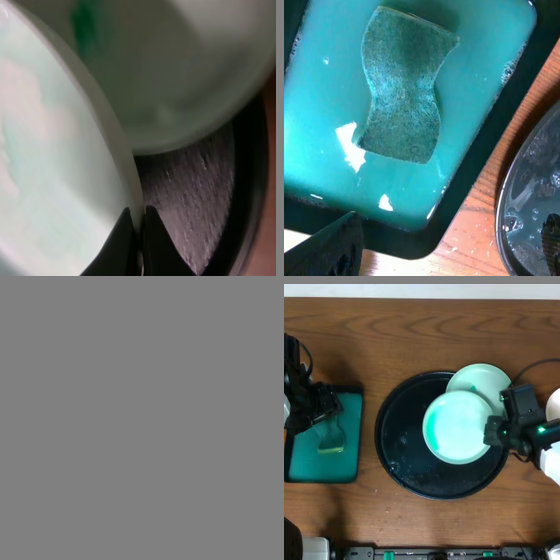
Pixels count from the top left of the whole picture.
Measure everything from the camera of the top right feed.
Work out how far the green sponge near (402, 84) is from the camera's viewpoint. Give it in centimetres.

20.2

Which way should you move, and how far in each direction, so you point directly at the green sponge near (402, 84) (centimetres)?

4.0 to the left / 2.3 up

